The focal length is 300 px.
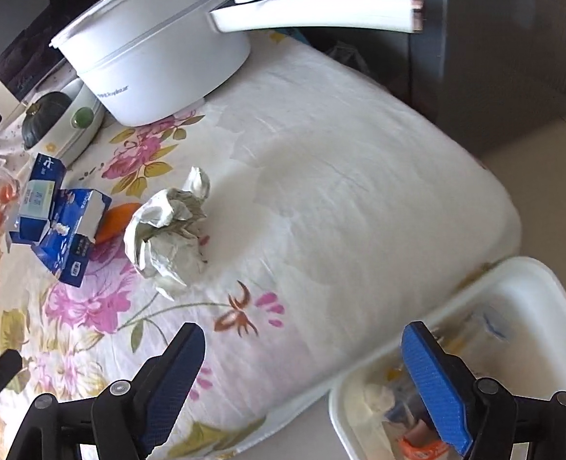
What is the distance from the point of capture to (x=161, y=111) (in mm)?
314

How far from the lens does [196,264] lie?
0.21 meters

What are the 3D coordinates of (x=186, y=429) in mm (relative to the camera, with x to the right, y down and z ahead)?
(-68, 132, 162)

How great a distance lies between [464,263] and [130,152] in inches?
14.52

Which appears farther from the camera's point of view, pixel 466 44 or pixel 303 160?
pixel 466 44

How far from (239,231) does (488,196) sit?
0.19 m

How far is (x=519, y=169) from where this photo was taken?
47.9cm

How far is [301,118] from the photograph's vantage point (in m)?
0.27

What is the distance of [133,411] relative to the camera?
0.06 metres

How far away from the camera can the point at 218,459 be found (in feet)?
0.93

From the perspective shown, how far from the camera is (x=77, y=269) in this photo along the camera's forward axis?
224 mm

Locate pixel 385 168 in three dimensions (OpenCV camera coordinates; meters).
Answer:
(0.077, -0.048, 0.215)

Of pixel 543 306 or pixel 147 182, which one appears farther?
pixel 147 182

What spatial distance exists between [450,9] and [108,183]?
439mm

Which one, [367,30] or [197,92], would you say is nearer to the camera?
[197,92]

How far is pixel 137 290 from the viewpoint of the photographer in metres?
0.23

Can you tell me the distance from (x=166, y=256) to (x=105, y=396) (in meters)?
0.14

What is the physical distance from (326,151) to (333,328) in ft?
0.46

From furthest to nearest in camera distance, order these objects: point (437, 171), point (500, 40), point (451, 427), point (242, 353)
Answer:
point (500, 40) → point (437, 171) → point (242, 353) → point (451, 427)

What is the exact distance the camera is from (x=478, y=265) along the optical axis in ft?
0.57

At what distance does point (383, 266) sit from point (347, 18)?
0.20 meters

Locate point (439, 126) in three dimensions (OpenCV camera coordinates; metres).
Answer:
(0.229, -0.157, 0.383)

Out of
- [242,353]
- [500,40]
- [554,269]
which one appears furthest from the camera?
[554,269]
